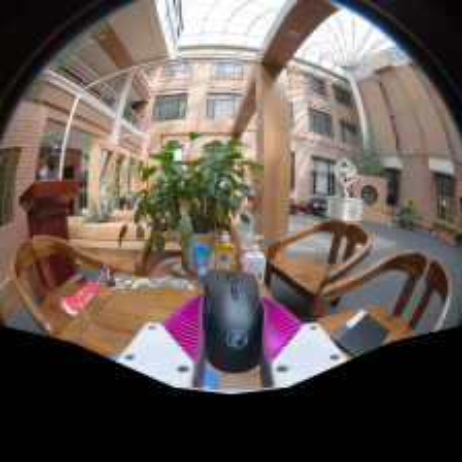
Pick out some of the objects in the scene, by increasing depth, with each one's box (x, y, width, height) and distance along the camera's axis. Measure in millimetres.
black notebook: [332, 309, 58, 48], 507 mm
orange bottle: [214, 231, 21, 39], 658 mm
blue tube: [192, 245, 18, 42], 671 mm
white pump bottle: [243, 235, 23, 50], 679 mm
wooden chair: [266, 221, 107, 80], 1092 mm
white geometric sculpture: [334, 157, 23, 41], 4820 mm

